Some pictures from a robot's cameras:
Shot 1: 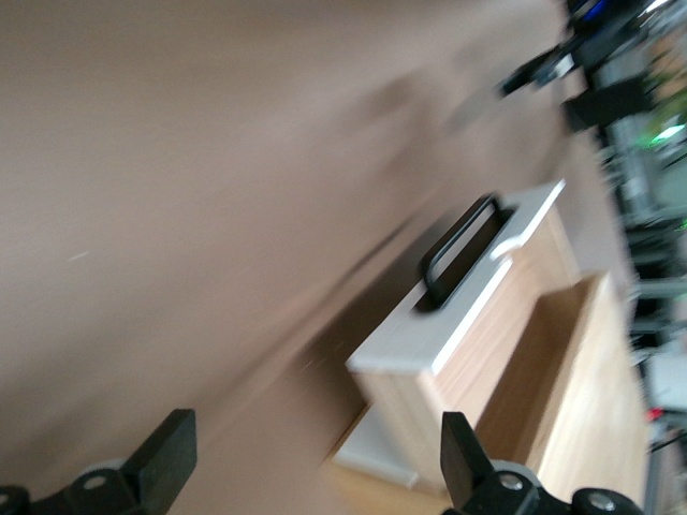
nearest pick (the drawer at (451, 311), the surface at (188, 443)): the surface at (188, 443)
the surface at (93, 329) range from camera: 28.7 cm
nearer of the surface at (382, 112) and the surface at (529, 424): the surface at (529, 424)
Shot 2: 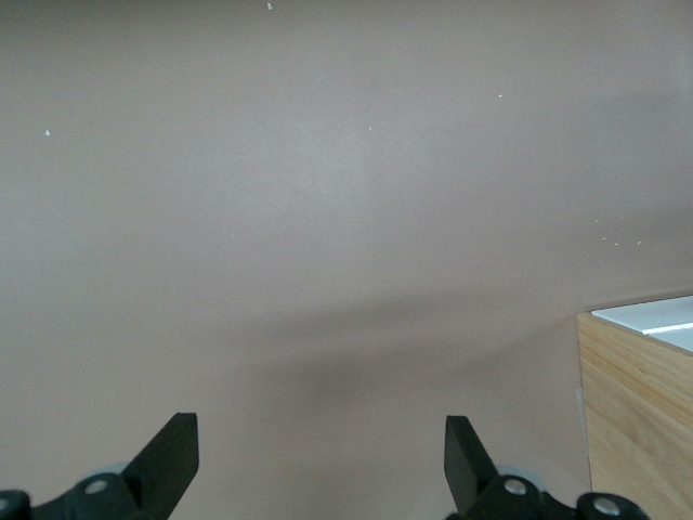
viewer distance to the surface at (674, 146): 52.4 cm
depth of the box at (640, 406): 44.1 cm
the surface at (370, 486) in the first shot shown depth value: 37.8 cm
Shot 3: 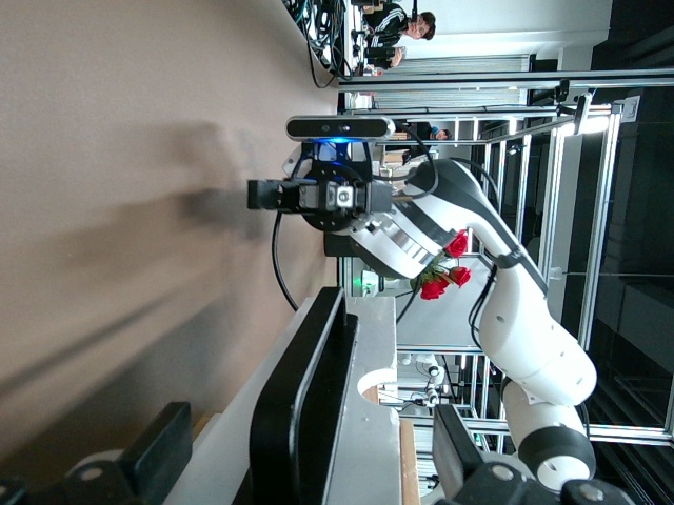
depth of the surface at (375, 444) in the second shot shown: 54.8 cm
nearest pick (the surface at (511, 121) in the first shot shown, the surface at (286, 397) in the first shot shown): the surface at (286, 397) in the first shot shown
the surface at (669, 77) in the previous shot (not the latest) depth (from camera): 51.5 cm
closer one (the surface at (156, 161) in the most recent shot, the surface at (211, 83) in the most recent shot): the surface at (156, 161) in the most recent shot
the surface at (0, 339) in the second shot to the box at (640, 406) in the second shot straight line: 75.4 cm
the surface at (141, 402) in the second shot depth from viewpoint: 53.6 cm
